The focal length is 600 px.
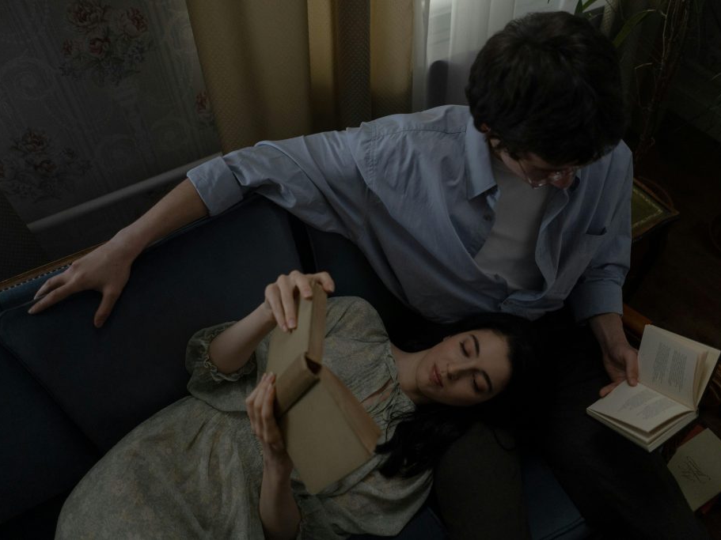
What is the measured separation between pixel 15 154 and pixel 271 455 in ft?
3.61

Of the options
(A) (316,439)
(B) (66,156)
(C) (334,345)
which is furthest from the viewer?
(B) (66,156)

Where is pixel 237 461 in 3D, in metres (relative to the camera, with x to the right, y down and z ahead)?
(-0.24, 0.38, 1.18)

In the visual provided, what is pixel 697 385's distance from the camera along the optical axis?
1138mm

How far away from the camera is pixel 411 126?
1.26 meters

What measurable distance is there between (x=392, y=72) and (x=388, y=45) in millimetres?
80

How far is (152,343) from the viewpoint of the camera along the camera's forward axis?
4.02ft

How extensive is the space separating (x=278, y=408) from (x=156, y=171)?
113 centimetres

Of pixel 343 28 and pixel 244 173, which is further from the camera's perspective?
pixel 343 28

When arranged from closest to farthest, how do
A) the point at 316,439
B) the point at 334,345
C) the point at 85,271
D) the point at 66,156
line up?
the point at 316,439 < the point at 85,271 < the point at 334,345 < the point at 66,156

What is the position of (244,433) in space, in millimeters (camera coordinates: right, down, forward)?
(-234, 333, 1225)

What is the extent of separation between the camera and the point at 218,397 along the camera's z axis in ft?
4.11

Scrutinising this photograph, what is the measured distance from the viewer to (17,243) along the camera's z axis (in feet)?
5.07

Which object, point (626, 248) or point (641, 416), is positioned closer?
point (641, 416)

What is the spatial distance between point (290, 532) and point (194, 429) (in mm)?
285

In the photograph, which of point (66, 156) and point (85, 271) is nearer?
point (85, 271)

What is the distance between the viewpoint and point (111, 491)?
108 centimetres

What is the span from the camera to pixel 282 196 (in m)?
1.25

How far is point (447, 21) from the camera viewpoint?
1793 mm

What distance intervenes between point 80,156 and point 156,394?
2.43 feet

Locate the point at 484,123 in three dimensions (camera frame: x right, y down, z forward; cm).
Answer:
(23, -27, 109)

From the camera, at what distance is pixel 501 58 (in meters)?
1.01

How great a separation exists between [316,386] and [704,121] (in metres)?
2.43
